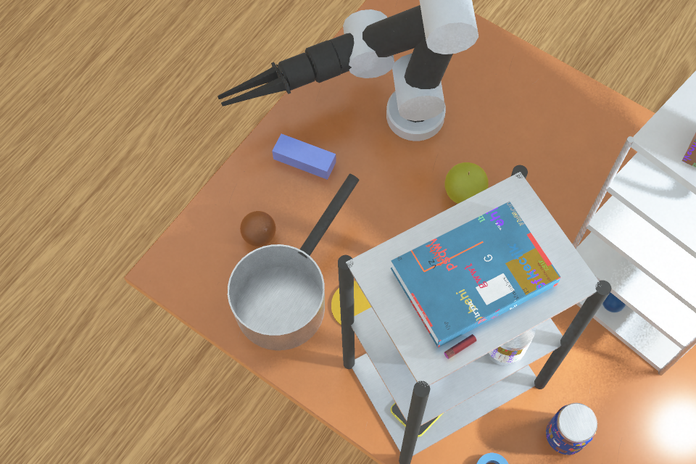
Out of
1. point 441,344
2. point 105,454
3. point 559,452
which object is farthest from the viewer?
point 105,454

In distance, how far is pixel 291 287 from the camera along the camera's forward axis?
1.74 meters

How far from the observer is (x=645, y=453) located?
1.61m

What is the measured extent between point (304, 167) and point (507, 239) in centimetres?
68.1

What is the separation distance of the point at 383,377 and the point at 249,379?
102.3cm

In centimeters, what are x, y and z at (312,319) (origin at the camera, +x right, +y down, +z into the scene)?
(-6.1, 15.1, 162.1)

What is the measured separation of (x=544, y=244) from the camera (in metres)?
1.25

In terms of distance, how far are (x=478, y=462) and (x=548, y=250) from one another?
499 mm

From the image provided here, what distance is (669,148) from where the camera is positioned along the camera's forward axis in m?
1.24

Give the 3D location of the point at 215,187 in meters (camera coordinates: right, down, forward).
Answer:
(-0.258, -0.087, 1.829)

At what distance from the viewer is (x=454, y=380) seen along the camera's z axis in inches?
55.87

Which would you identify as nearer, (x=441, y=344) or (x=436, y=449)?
(x=441, y=344)

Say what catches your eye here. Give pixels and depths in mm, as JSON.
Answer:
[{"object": "jar", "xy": [571, 428], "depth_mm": 1528}, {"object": "book", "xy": [474, 273], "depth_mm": 1209}]

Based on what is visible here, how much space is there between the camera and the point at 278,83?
1.75m

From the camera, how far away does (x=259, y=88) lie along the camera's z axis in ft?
5.76

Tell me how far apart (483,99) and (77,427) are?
1290mm

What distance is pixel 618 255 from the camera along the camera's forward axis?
5.259 feet

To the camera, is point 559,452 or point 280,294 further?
point 280,294
